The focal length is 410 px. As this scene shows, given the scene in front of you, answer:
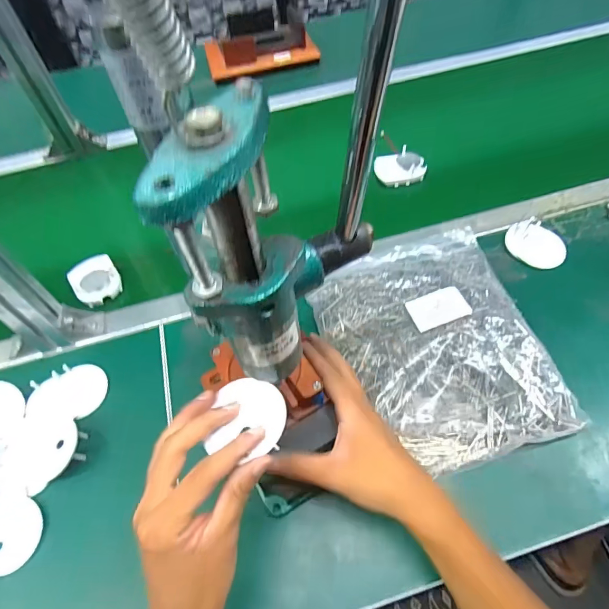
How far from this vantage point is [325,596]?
35.4 centimetres

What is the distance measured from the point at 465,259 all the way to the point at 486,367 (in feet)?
0.475

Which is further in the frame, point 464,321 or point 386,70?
point 464,321

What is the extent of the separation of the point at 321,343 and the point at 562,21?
7.544 ft

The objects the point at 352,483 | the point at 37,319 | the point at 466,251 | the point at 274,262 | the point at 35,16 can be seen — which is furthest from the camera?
the point at 35,16

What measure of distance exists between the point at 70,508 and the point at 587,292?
63.0 cm

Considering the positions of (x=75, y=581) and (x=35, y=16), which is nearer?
(x=75, y=581)

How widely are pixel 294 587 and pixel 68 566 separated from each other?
0.714 ft

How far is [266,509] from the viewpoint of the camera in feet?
1.257

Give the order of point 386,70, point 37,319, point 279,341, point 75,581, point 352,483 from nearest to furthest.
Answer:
point 386,70
point 279,341
point 352,483
point 75,581
point 37,319

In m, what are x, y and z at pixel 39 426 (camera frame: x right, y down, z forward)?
(-0.291, 0.134, 0.450)

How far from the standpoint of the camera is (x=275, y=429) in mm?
286

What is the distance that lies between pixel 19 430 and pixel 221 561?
0.315 m

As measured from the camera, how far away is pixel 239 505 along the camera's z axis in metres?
0.269

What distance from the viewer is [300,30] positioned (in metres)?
0.865

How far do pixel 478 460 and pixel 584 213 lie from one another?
1.286ft

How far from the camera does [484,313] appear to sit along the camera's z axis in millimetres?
432

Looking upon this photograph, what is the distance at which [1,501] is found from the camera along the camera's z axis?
40.8 cm

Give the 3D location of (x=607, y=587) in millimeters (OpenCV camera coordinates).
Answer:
(673, 630, 912)

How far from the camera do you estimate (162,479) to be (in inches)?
10.59

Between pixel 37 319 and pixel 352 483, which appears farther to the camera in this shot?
pixel 37 319

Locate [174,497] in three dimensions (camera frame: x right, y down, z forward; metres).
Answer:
(-0.082, 0.122, 0.259)

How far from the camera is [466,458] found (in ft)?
1.289
